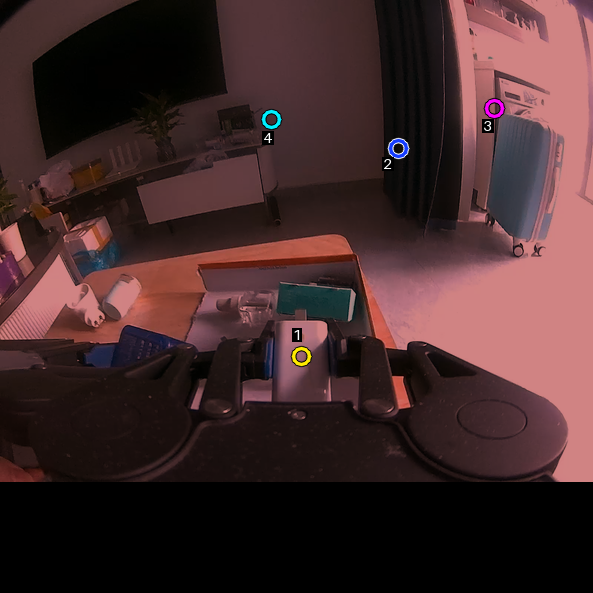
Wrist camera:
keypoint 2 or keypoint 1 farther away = keypoint 2
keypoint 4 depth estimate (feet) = 5
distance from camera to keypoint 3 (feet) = 3
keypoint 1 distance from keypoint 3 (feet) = 5
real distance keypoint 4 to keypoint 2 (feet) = 2
